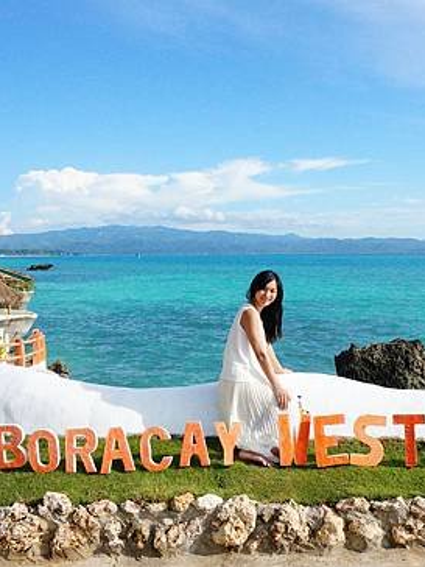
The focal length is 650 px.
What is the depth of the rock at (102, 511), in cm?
680.1
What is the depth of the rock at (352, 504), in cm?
694.1
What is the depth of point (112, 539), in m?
6.691
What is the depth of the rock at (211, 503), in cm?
686.5
